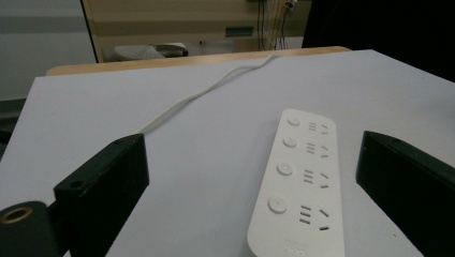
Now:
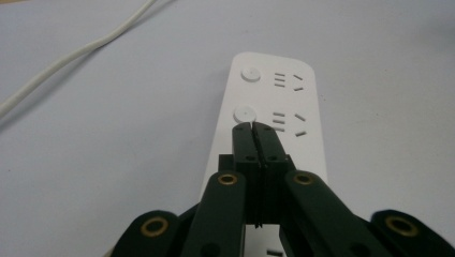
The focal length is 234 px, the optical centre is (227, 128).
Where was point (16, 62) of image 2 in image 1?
[147, 101]
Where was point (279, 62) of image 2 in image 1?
[312, 117]
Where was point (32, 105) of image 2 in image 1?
[158, 125]
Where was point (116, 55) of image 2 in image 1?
[204, 103]
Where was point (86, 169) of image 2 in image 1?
[190, 163]
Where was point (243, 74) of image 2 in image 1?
[288, 120]
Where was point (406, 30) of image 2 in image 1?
[414, 108]
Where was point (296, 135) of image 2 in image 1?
[321, 157]
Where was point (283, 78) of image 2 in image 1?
[314, 126]
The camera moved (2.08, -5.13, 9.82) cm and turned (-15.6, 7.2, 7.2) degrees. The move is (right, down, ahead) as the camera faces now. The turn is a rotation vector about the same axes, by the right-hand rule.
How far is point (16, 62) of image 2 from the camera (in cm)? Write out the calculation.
Same point in image 1: (147, 101)
Lens distortion: small
With the camera's turn undone = (147, 101) rotated by (15.6, -7.2, -7.2) degrees = (98, 43)
Disparity in x = 98 − 16 = 82 px
Pixels from centre = 98 − 227 = -129 px
Depth = (focal length × move right − pixels from centre × move ahead) ÷ disparity = (234 × 2.08 − (-129) × 9.82) ÷ 82 = (486.72 − (-1266.78)) ÷ 82 = 1753.5 ÷ 82 = 21.4 cm
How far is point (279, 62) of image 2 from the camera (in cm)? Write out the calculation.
Same point in image 1: (312, 117)
Lens distortion: small
With the camera's turn undone = (312, 117) rotated by (15.6, -7.2, -7.2) degrees = (278, 43)
Disparity in y = 43 − 62 = -19 px
Pixels from centre = 43 − 128 = -85 px
Depth = (focal length × move down − pixels from centre × move ahead) ÷ disparity = (234 × (-5.13) − (-85) × 9.82) ÷ (-19) = (-1200.42 − (-834.7)) ÷ (-19) = -365.72 ÷ (-19) = 19.2 cm
